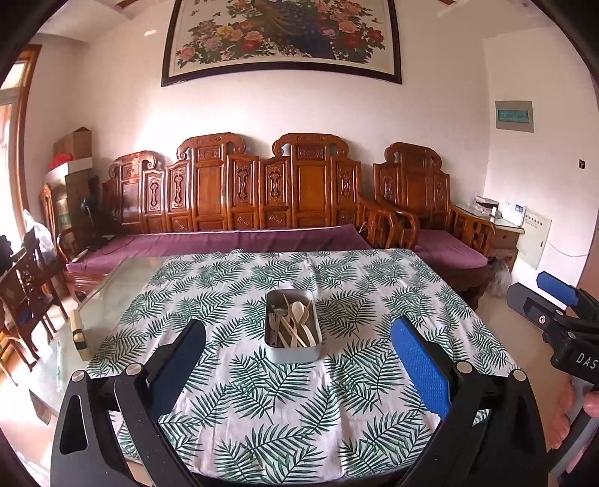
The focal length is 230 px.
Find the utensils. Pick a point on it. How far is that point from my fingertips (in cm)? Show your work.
Where the fingertips would meet: at (298, 315), depth ≈ 13.1 cm
Utensils: at (294, 326), depth ≈ 53.7 cm
Forward = object depth − fingertip depth = 53.7 − 13.1 = 40.6 cm
Right of the fingertips ≈ -1.1 cm
Down from the fingertips ≈ 13.7 cm
Total distance = √(forward² + right² + down²) = √(40.6² + (-1.1)² + 13.7²) = 42.9 cm
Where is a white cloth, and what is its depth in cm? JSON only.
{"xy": [285, 405], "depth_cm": 36.5}
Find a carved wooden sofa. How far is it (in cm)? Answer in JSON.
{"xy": [262, 199], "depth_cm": 150.9}
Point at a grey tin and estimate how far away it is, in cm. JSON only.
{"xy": [293, 350], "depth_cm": 44.0}
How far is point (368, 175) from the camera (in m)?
1.572
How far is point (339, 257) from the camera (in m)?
0.914
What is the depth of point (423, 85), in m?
1.272
